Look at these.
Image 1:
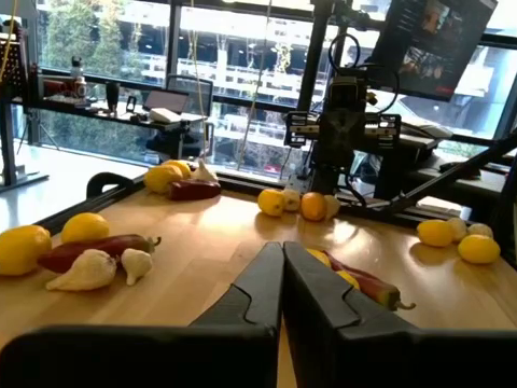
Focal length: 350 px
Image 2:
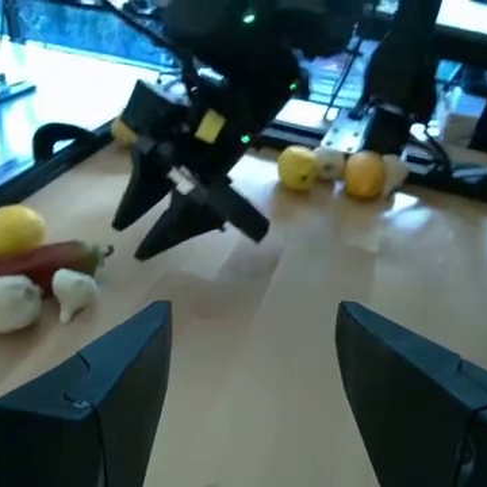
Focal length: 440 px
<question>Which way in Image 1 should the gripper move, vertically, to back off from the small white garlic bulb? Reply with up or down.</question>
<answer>up</answer>
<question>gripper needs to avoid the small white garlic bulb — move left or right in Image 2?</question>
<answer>right</answer>
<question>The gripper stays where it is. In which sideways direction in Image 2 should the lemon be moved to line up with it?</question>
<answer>right</answer>
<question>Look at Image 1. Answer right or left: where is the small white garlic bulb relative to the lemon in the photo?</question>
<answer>right</answer>
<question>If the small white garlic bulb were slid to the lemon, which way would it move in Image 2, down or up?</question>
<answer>up</answer>
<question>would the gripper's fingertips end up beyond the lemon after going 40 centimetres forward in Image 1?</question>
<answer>yep</answer>
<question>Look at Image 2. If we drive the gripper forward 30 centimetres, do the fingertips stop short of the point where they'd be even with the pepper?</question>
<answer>nope</answer>
